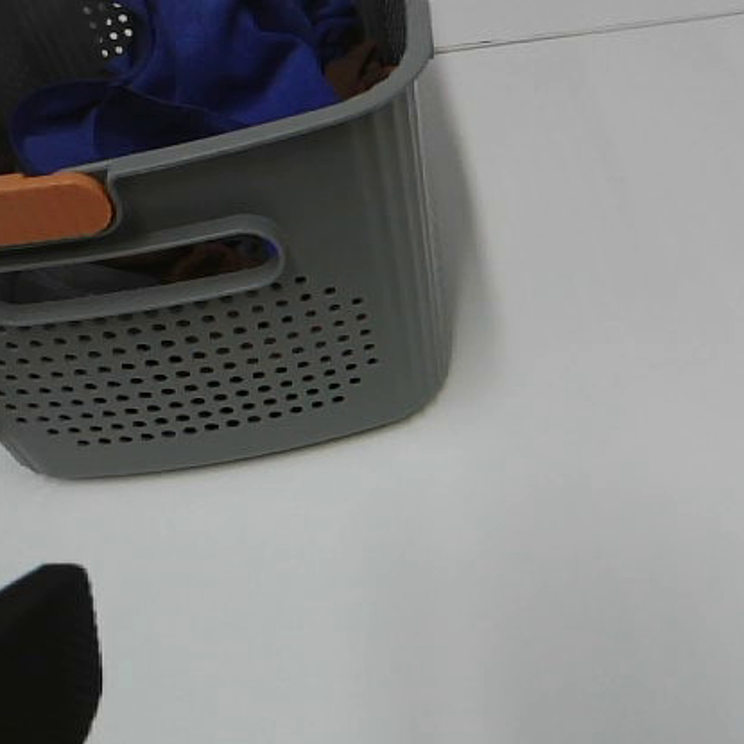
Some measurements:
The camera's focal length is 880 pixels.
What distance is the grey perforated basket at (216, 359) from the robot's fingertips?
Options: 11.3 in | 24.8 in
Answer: 11.3 in
